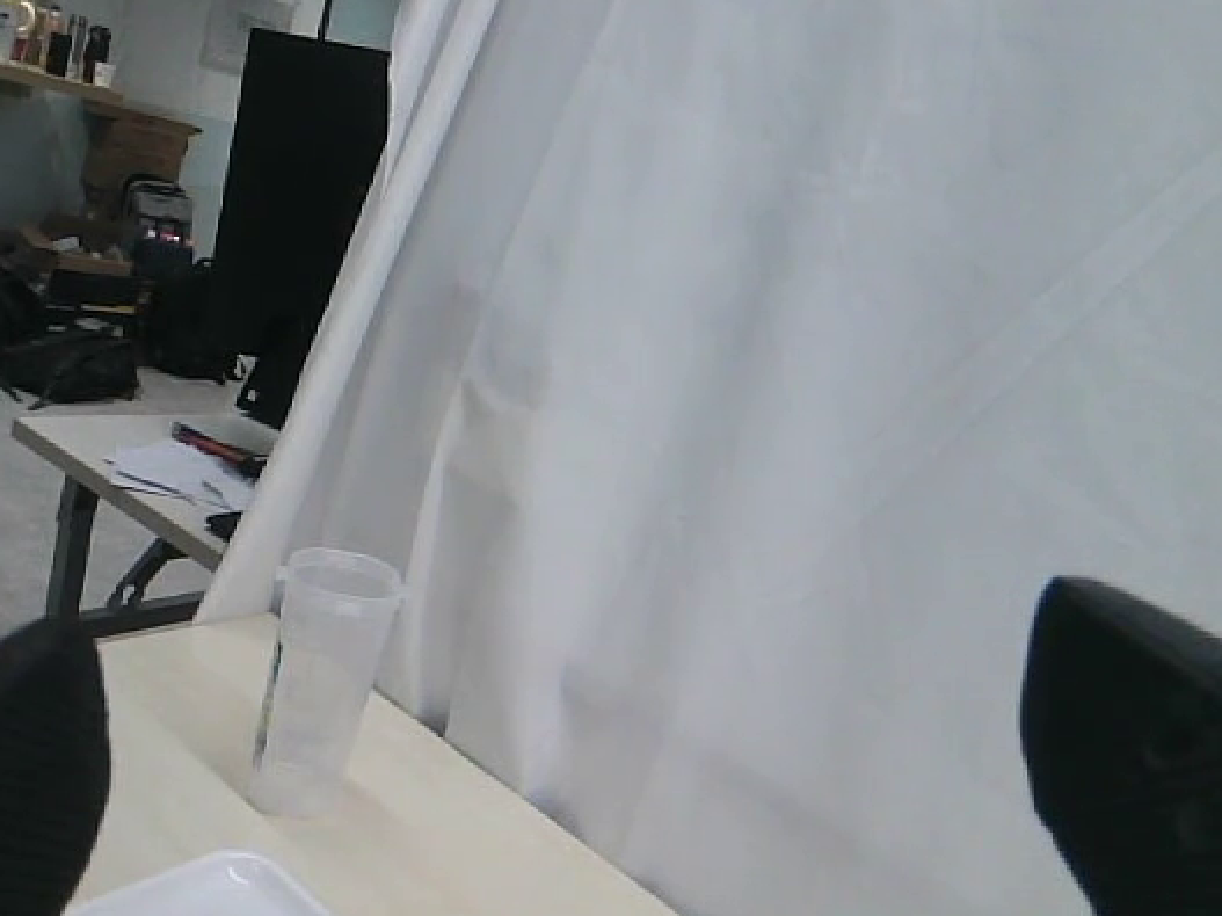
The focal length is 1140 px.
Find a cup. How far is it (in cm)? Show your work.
Location: (342, 597)
Edge pixels: (307, 814), (347, 552)
Span in pixels = √((347 - 307)² + (814 - 552)²) = 265 px
Physical span ≈ 18.6 cm
Distance = focal length × physical span / span in pixels = 1140 × 18.6 / 265 = 80.0 cm
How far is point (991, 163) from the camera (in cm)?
75.6
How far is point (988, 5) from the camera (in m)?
0.764
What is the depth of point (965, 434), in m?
0.755
